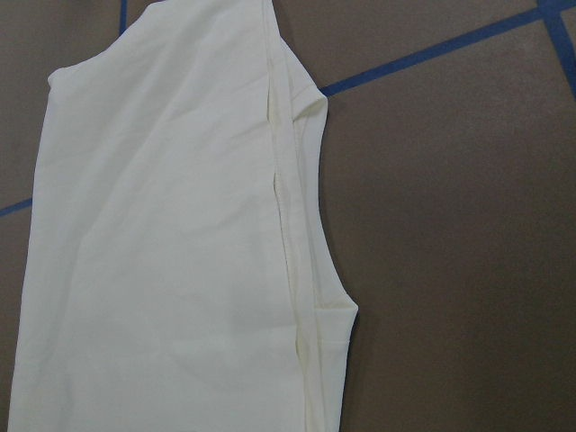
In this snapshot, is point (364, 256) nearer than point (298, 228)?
Yes

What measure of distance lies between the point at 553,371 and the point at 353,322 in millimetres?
113

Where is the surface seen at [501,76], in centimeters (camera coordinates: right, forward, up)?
(14.3, 28.0, 9.4)

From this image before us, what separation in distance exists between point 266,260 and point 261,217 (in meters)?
0.04

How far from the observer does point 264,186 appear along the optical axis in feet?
1.10

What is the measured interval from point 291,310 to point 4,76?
1.856ft

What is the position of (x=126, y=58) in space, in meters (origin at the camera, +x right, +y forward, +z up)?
(-0.184, 0.471, 0.176)

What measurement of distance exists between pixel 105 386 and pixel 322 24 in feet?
1.18

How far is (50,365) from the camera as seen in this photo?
0.39 m

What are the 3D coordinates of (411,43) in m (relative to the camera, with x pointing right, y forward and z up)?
(0.093, 0.317, 0.130)

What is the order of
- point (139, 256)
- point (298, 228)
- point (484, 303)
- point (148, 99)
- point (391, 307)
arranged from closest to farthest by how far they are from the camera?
point (484, 303) < point (391, 307) < point (298, 228) < point (139, 256) < point (148, 99)

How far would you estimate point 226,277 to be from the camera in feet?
1.07

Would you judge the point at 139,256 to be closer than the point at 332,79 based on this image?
No

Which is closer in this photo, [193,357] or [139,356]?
[193,357]

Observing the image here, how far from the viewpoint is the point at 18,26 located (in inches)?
24.17

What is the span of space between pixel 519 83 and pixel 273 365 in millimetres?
252

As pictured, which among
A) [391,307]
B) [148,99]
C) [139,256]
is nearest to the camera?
[391,307]

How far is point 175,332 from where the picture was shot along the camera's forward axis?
1.097 feet

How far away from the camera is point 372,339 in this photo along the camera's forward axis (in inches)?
10.56

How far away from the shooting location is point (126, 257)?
37.9cm

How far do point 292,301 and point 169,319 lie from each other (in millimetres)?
112

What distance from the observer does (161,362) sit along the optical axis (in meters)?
0.33

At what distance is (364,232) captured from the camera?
0.953 ft
